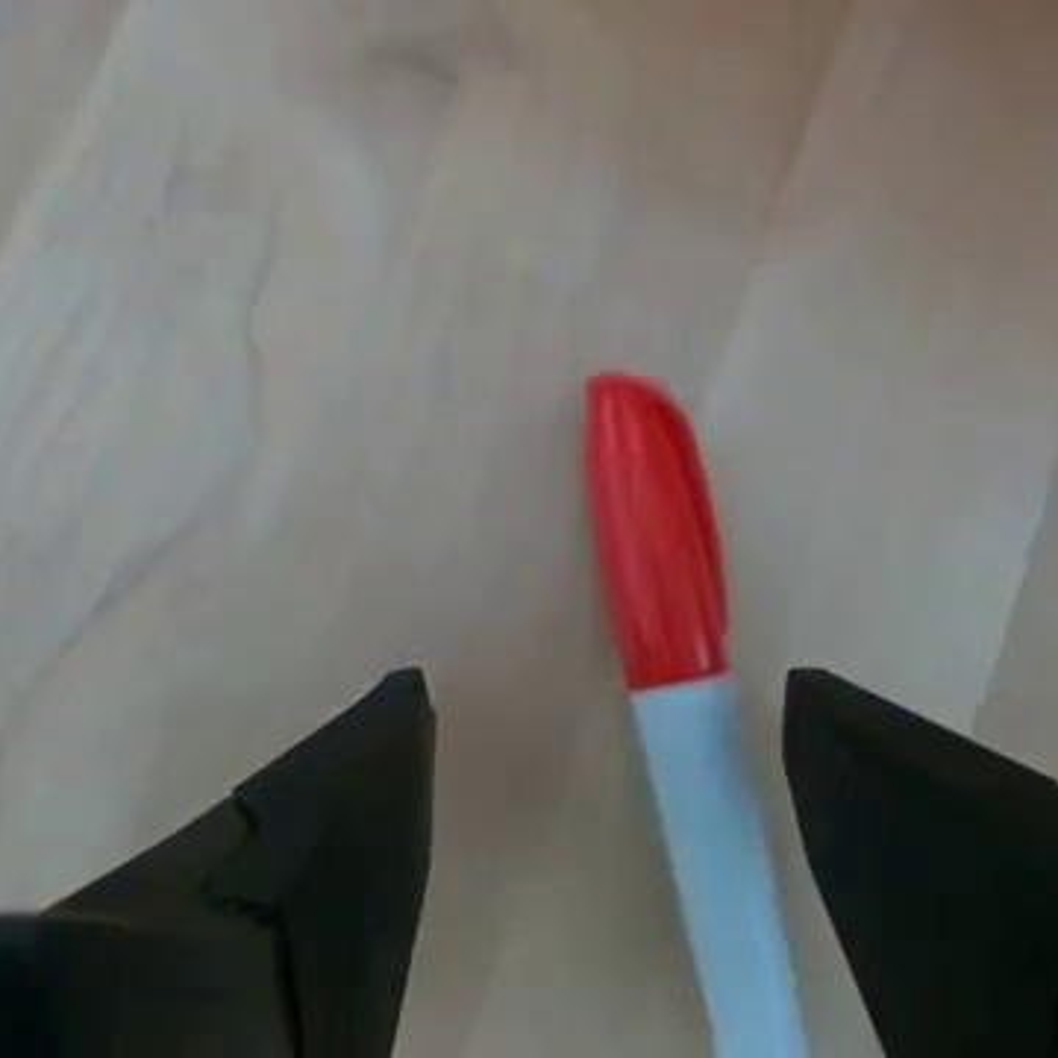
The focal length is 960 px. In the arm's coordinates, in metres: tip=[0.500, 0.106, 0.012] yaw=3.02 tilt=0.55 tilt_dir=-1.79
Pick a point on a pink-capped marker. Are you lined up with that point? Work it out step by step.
Pink-capped marker: at (653, 512)
Spot straight below the gripper: (593, 707)
Error right in the picture ≈ 0.006 m
Error up in the picture ≈ 0.022 m
Picture right, in the arm's axes = (cos(yaw), sin(yaw)) = (cos(3.02), sin(3.02)) = (-0.993, 0.121)
Picture up, in the arm's axes = (-sin(yaw), cos(yaw)) = (-0.121, -0.993)
Move = error right * picture right + error up * picture up = 0.006 * (-0.993, 0.121) + 0.022 * (-0.121, -0.993) = (-0.009, -0.021) m
New position = tip + move = (0.500, 0.106) + (-0.009, -0.021) = (0.491, 0.085) m
Distance to move = sqrt((-0.009)^2 + (-0.021)^2) = 0.023 m
Lined up (within 0.02 m)? 0.023 >= 0.02, so no
